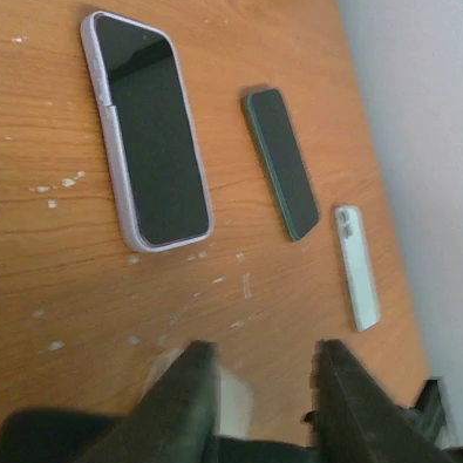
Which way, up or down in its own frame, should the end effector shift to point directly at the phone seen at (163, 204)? down
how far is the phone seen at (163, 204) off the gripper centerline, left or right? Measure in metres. left by 0.065 metres
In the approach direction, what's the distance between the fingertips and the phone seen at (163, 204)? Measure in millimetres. 191 millimetres
